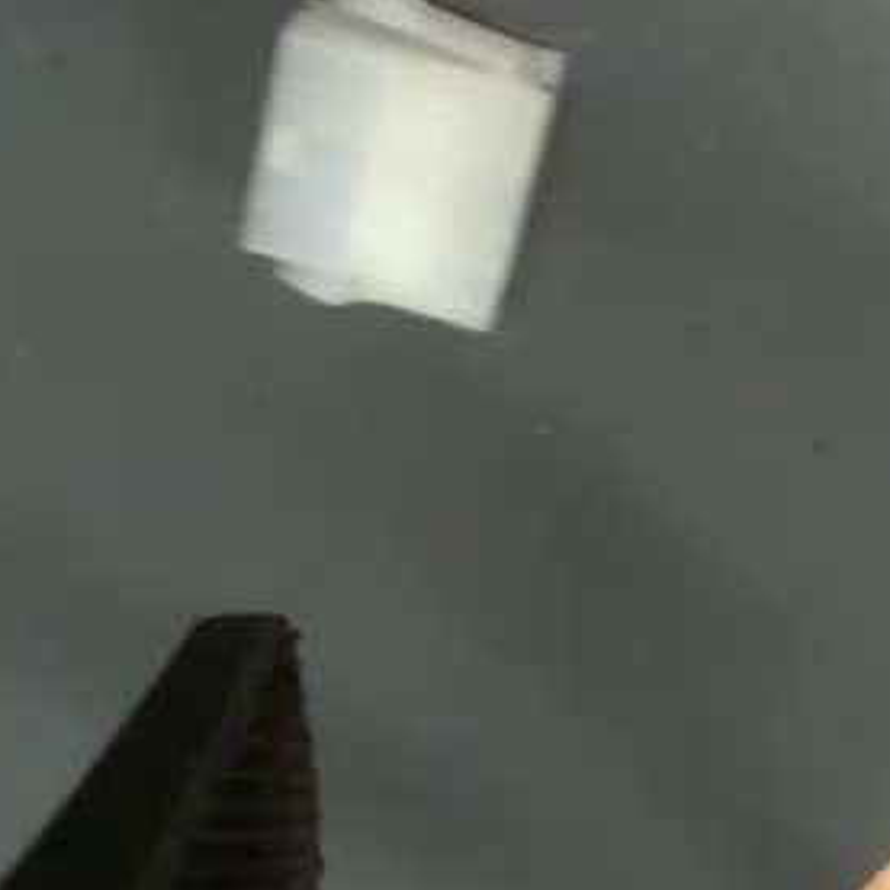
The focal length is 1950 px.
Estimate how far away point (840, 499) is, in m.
0.199
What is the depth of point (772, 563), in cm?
20.2
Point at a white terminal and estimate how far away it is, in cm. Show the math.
Position in the image: (409, 114)
Opposite edges: (358, 301), (433, 8)
Apparent size = √((433 − 358)² + (301 − 8)²) = 302 px
Actual size ≈ 2.8 cm
Depth = focal length × actual size ÷ apparent size = 1950 × 2.8 ÷ 302 = 18.1 cm
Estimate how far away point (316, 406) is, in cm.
19.9
